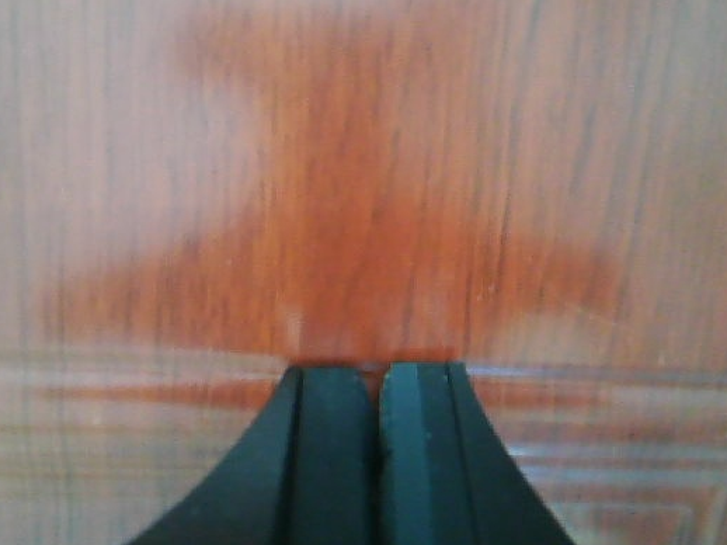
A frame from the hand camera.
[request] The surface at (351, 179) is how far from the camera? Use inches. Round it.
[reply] 4 inches
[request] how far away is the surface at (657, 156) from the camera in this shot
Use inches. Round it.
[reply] 5 inches
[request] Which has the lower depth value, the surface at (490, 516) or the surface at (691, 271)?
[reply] the surface at (490, 516)
